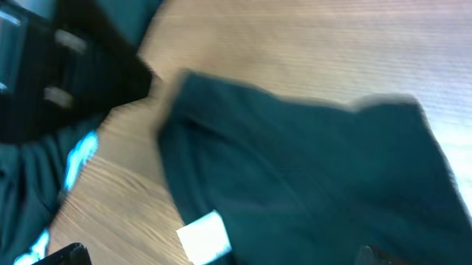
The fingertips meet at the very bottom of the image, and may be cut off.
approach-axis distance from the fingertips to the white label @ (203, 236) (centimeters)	14.9
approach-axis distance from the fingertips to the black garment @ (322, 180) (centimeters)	14.0
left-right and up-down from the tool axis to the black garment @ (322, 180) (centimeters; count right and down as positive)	8.5, 4.8
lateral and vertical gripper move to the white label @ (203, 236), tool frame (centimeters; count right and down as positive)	-1.9, 11.7
